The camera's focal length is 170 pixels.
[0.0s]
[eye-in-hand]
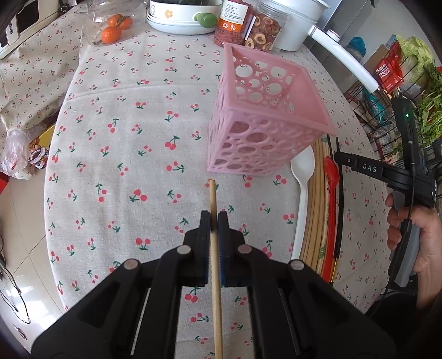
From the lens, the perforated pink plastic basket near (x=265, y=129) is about ten centimetres away.
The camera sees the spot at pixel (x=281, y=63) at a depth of eleven centimetres.
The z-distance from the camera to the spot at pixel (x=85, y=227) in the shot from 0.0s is thirteen centimetres.
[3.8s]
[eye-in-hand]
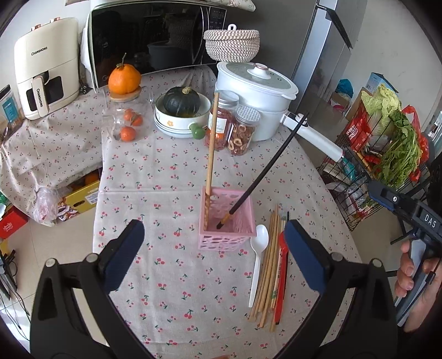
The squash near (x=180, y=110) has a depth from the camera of thirty-nine centimetres.
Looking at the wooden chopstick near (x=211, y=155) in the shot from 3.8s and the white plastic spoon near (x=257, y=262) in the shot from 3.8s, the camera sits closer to the wooden chopstick.
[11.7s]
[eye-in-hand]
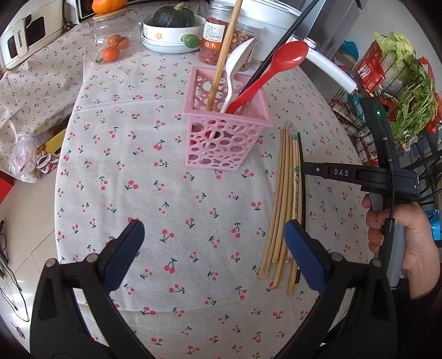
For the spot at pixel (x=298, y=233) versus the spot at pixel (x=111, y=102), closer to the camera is the spot at pixel (x=298, y=233).
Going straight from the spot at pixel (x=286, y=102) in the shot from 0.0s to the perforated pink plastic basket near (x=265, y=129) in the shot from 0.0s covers seven centimetres.
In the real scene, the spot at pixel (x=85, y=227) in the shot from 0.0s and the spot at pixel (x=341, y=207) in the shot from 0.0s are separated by thirty-one centimetres, point to point.
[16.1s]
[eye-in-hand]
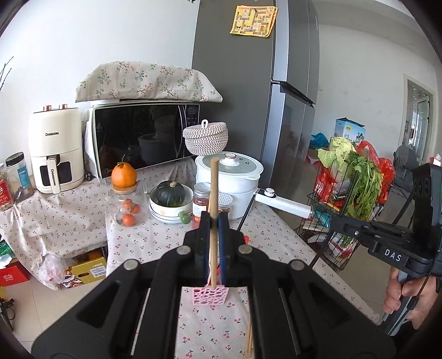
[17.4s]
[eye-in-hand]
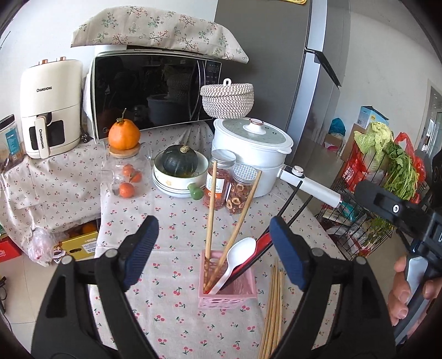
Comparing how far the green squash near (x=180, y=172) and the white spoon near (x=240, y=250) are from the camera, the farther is the green squash.
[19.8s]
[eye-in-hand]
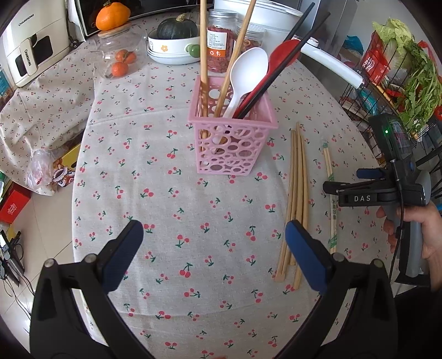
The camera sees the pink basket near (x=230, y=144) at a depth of sixteen centimetres.
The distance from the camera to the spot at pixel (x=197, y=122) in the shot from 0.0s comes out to nineteen centimetres.
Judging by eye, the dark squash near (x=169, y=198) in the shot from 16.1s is fifty-one centimetres from the camera.
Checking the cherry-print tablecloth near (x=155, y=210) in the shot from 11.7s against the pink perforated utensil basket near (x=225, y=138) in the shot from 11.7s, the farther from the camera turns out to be the cherry-print tablecloth.
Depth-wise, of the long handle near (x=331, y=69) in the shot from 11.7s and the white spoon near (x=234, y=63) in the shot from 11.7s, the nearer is the white spoon.
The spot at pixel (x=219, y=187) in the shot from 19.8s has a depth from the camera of twenty-one centimetres.
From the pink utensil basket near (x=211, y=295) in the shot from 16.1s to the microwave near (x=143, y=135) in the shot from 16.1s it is fifty-four centimetres.
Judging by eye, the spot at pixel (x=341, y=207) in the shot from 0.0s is nineteen centimetres from the camera.
